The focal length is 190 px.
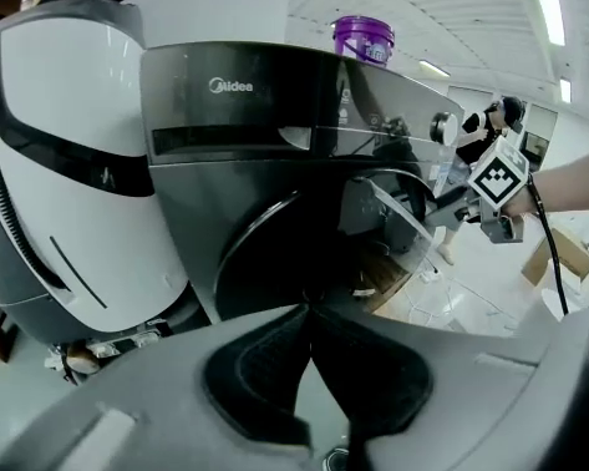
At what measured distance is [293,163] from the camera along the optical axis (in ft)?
0.749

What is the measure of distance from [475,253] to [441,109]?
216.7 centimetres

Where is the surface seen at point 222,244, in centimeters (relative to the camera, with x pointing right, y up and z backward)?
(-10.7, -1.5, -27.4)

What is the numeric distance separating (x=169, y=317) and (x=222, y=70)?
0.682 m

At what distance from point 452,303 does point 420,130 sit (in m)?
1.453

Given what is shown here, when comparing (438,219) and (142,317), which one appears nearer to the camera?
(438,219)

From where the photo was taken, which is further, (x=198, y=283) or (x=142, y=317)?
(x=142, y=317)

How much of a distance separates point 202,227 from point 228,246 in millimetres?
46

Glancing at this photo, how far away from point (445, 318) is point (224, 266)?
1445mm

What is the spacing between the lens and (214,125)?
0.587ft

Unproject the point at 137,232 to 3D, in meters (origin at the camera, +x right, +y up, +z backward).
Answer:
(-0.374, 0.000, -0.385)

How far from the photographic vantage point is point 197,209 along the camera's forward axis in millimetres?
235

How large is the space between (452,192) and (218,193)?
42.6cm

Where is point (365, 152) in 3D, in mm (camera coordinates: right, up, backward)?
(103, 120, -247)

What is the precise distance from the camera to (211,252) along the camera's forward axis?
0.911ft

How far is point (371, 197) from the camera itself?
259 millimetres

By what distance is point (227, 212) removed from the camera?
0.809ft

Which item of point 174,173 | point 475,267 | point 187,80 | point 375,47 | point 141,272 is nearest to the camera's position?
point 187,80

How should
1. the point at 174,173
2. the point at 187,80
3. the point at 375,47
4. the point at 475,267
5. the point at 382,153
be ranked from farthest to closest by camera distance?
1. the point at 475,267
2. the point at 375,47
3. the point at 382,153
4. the point at 174,173
5. the point at 187,80

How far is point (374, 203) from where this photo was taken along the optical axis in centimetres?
26.5

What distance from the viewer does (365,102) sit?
0.203 meters

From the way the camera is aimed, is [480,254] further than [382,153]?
Yes

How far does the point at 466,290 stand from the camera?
118.3 centimetres
